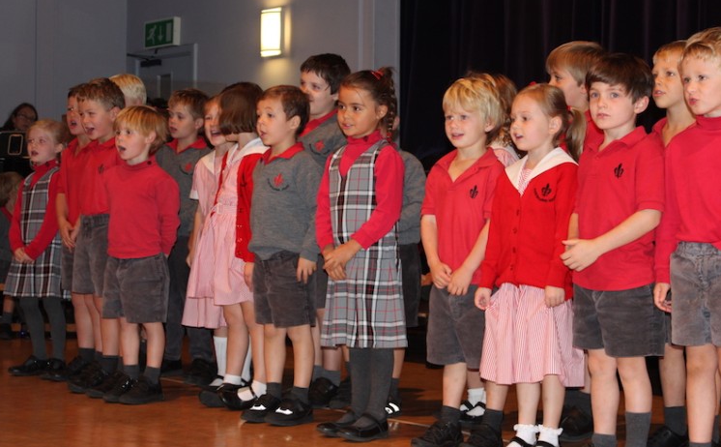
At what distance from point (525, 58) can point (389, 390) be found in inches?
124

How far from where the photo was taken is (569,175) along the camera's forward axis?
3.18 m

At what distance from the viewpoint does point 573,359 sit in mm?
3200

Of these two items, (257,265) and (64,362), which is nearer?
(257,265)

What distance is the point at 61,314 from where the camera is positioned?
16.7 ft

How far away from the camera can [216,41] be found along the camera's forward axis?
8814 mm

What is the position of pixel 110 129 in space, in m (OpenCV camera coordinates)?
(-1.16, -0.44, 4.82)

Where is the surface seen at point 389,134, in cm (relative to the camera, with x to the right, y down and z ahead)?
(11, -33, 386)

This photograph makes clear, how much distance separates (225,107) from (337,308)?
42.7 inches

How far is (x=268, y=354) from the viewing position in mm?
3928

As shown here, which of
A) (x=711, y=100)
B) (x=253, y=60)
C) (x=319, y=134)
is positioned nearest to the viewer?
(x=711, y=100)

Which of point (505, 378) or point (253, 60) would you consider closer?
point (505, 378)

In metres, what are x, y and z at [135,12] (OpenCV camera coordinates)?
(-2.15, -2.02, 9.93)

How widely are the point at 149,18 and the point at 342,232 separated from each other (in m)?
6.67

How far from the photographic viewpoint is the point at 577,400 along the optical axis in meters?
3.66

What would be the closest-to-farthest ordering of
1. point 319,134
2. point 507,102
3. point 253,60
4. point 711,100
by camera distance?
point 711,100, point 507,102, point 319,134, point 253,60

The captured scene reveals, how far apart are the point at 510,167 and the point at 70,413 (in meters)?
1.99

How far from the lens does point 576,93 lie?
12.3ft

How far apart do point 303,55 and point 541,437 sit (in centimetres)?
526

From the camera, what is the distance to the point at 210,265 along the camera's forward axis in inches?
171

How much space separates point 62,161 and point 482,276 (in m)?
2.59

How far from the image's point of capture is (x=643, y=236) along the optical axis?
299 centimetres
